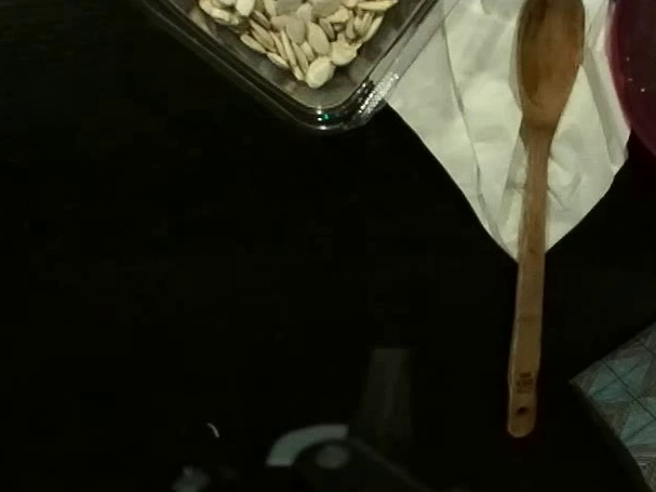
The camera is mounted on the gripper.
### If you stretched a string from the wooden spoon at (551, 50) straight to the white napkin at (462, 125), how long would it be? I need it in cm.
They're about 7.3 cm apart.

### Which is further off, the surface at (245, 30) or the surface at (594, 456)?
I think the surface at (594, 456).

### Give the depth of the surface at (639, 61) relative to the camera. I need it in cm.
Its depth is about 50.0 cm.

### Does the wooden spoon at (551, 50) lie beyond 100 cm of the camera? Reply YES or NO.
NO.

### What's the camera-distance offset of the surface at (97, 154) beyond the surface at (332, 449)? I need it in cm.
It's 38.2 cm farther away.

